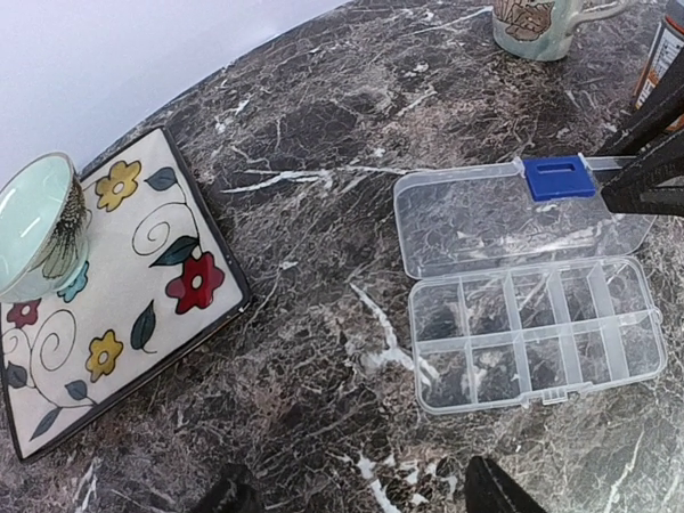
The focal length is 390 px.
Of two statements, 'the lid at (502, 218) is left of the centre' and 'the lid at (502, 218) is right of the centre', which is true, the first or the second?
The second.
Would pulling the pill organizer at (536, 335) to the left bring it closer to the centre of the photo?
Yes.
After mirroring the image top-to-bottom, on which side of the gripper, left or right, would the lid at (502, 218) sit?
Right.
